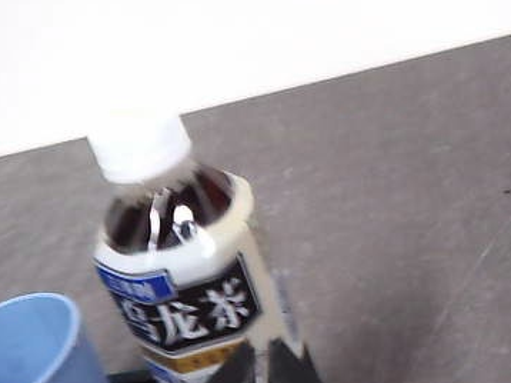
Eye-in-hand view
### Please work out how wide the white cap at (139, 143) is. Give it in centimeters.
It's about 3 centimeters across.

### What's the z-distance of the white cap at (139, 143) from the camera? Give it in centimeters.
That's 21 centimeters.

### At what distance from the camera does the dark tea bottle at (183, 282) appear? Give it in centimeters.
Estimated at 21 centimeters.

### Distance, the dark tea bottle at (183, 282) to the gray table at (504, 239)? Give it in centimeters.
I get 27 centimeters.

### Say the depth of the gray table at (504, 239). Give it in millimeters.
Somewhere near 412 millimeters.

